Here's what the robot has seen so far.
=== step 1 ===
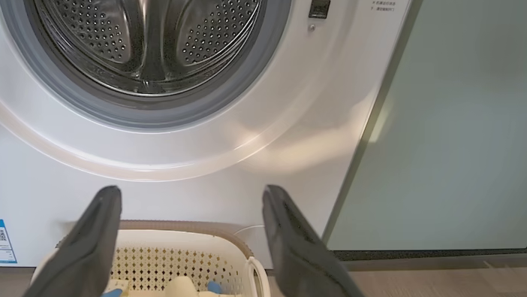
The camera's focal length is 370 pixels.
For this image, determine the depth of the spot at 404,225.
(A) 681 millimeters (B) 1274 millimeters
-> A
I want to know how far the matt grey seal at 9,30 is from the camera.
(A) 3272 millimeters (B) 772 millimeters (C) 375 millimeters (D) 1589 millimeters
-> C
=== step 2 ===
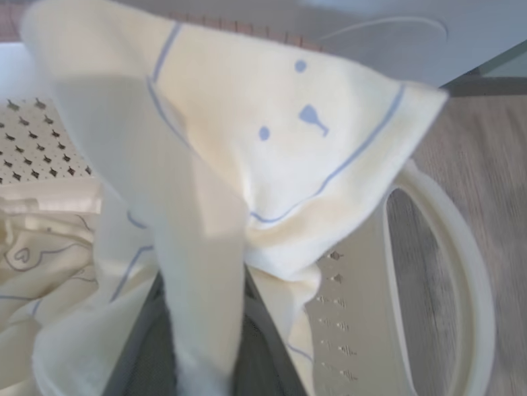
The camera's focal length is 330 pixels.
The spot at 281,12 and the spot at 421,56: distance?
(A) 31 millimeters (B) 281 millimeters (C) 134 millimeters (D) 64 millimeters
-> C
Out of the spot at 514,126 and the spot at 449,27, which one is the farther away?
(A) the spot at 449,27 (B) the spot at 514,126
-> B
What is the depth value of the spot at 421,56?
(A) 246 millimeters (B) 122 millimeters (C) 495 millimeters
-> A
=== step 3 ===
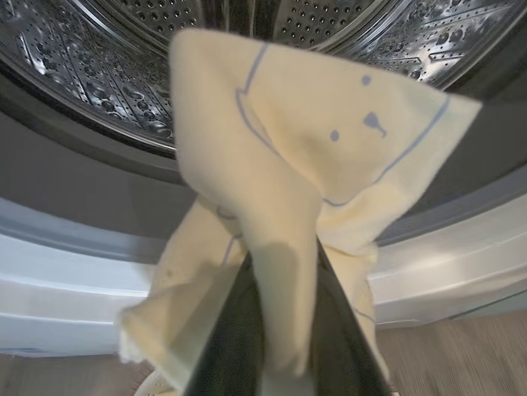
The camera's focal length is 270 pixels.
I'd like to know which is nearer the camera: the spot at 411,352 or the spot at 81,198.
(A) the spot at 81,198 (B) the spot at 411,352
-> A
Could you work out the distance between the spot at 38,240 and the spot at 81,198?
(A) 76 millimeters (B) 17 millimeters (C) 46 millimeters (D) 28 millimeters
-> D
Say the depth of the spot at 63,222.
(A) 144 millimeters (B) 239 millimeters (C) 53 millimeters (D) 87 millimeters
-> A
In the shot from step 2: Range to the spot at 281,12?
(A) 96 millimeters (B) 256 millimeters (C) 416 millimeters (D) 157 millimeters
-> D
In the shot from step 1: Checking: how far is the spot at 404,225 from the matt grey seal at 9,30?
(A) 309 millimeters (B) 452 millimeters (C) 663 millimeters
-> C
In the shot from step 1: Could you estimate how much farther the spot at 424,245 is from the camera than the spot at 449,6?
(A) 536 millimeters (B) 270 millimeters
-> B
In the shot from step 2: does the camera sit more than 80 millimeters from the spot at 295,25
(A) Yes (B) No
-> A
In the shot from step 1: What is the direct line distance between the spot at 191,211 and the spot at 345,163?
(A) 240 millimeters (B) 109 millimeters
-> A
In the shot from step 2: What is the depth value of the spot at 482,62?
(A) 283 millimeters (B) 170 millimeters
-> A
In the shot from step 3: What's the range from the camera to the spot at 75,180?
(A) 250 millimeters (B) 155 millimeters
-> B
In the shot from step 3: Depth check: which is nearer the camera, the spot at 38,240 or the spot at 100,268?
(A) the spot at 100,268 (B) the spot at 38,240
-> B
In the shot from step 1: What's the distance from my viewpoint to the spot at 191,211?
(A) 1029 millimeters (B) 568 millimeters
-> B
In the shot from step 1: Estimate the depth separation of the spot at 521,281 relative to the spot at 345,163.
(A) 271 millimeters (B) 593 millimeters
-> A
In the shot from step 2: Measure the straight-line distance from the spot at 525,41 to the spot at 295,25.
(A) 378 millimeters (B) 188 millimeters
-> B
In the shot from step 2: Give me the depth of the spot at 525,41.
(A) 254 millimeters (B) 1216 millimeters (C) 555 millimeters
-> A
